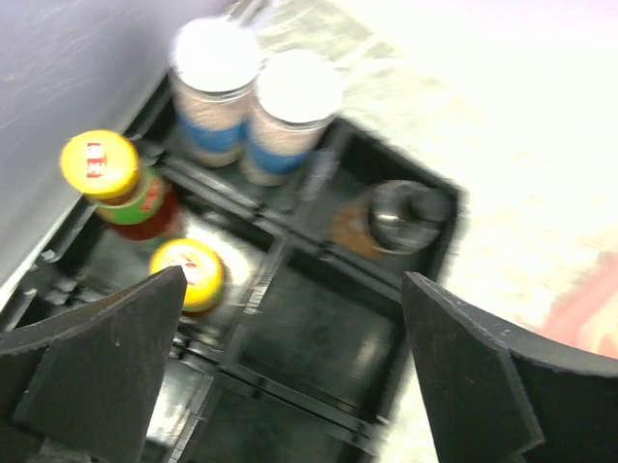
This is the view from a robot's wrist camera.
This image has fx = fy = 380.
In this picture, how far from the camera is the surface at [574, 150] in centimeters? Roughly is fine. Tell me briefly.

It's about 51 cm away.

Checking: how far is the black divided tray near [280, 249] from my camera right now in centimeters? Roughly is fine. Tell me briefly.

About 31 cm.

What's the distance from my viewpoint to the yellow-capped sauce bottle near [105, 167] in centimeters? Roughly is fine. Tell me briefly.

The camera is 19 cm from the yellow-capped sauce bottle near [105, 167].

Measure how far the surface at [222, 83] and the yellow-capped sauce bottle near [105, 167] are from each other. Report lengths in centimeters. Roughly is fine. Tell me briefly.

Estimated: 11 cm.

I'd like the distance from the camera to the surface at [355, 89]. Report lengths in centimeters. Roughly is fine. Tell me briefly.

Roughly 46 cm.

